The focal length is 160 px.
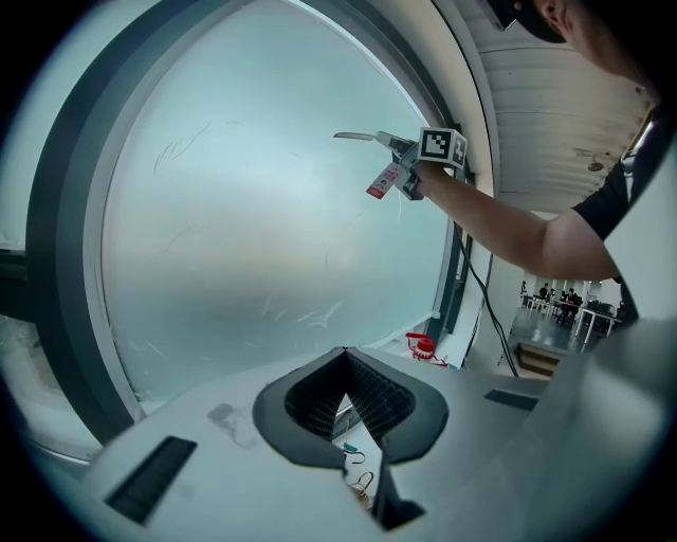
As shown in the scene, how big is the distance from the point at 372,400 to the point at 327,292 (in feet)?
1.208

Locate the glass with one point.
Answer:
(264,233)

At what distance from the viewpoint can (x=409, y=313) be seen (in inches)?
34.10

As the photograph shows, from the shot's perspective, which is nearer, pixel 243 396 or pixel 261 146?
pixel 261 146

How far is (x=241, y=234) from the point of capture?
0.272 m

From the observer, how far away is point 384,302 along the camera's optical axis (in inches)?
25.59

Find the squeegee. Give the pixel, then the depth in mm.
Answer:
(360, 137), 412 mm

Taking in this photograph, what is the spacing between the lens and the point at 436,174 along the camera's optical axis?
25.9 cm

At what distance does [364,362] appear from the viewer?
85 millimetres

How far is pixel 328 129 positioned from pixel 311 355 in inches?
24.99

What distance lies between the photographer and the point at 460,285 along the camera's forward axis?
5.824 ft

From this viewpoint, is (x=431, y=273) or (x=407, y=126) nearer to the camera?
(x=407, y=126)

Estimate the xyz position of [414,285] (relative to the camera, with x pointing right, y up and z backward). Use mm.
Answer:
(390, -87, -828)

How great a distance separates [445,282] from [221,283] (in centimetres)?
139.2

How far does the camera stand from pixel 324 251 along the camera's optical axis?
40.7 centimetres

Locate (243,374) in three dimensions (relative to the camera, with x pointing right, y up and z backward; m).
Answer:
(-0.237, -0.252, -0.307)

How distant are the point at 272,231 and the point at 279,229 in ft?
0.056

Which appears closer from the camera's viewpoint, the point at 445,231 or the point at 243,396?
the point at 243,396

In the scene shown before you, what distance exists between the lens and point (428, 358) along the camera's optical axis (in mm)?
510
